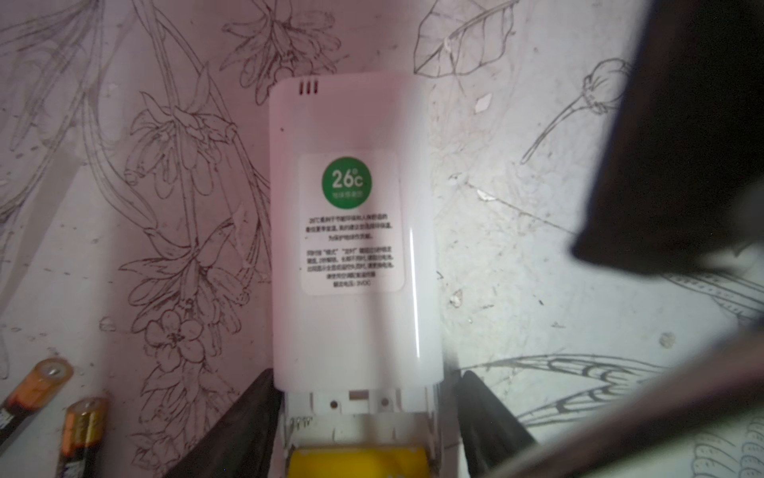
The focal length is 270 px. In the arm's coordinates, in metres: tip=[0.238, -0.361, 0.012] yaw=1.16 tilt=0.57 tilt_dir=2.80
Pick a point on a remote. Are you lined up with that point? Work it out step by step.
Remote: pixel (351, 248)
Spot straight below the gripper: (364, 389)
Error right in the picture ≈ -0.003 m
Error up in the picture ≈ 0.045 m
Picture right, in the arm's axes = (cos(yaw), sin(yaw)) = (cos(1.16), sin(1.16)) = (0.399, 0.917)
Picture up, in the arm's axes = (-sin(yaw), cos(yaw)) = (-0.917, 0.399)
Move = error right × picture right + error up × picture up = -0.003 × (0.399, 0.917) + 0.045 × (-0.917, 0.399) = (-0.042, 0.015) m
New position = tip + move = (0.238, -0.361) + (-0.042, 0.015) = (0.196, -0.346) m
Length of the move = √((-0.042)² + 0.015²) = 0.045 m
Lined up (within 0.02 m)? 0.045 ≥ 0.02, so no
